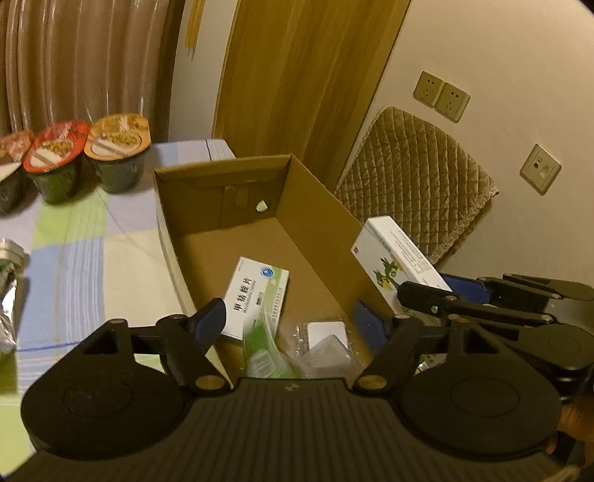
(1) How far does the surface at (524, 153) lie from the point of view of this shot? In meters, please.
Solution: Roughly 0.452 meters from the viewpoint.
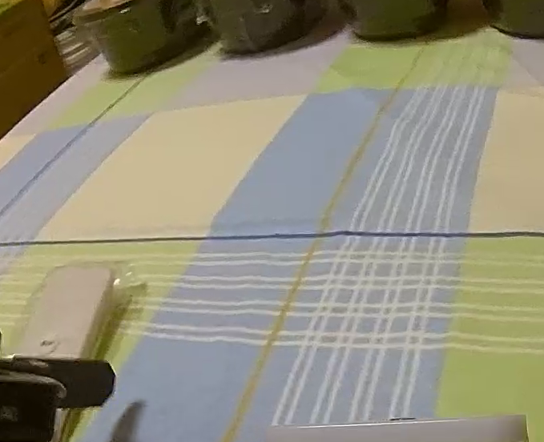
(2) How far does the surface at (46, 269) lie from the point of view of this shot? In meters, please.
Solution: Roughly 0.364 meters from the viewpoint.
